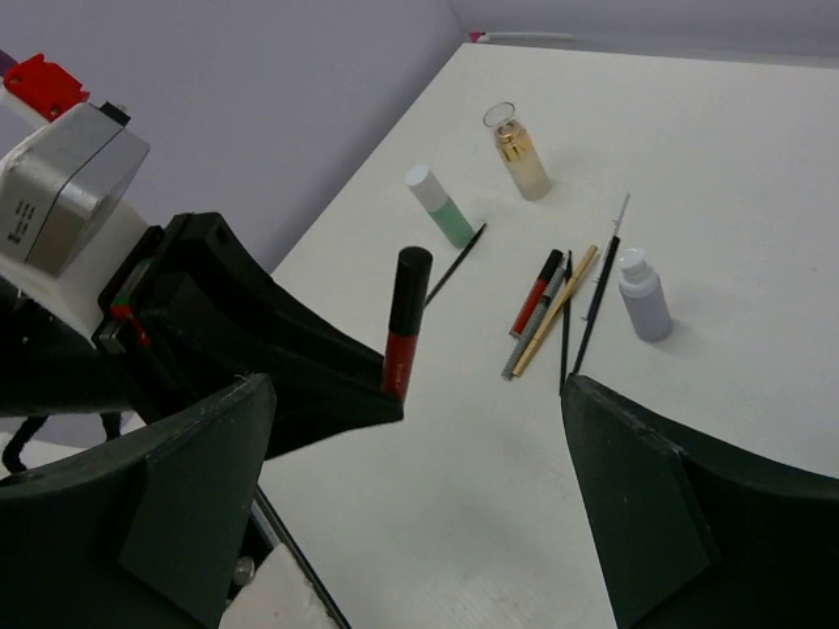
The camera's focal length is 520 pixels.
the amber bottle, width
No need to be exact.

Around 35 mm

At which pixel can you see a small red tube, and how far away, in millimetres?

(x=530, y=309), 522 mm

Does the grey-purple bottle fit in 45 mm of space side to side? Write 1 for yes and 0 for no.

1

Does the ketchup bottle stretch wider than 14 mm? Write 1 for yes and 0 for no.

Ketchup bottle not found

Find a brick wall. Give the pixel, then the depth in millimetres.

Brick wall not found

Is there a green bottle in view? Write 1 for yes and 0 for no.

1

